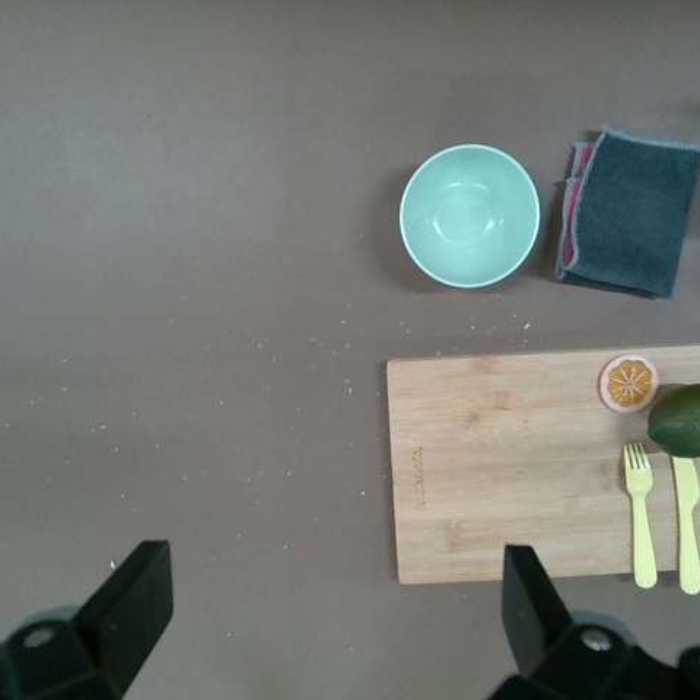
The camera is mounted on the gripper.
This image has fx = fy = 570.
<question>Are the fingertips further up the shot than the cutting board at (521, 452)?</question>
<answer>no</answer>
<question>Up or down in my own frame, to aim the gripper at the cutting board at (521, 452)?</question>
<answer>down</answer>
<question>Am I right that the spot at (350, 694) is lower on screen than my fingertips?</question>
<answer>yes</answer>
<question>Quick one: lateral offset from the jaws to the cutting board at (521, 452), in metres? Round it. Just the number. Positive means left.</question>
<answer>-0.16</answer>
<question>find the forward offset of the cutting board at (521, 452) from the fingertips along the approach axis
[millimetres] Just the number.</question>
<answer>389</answer>
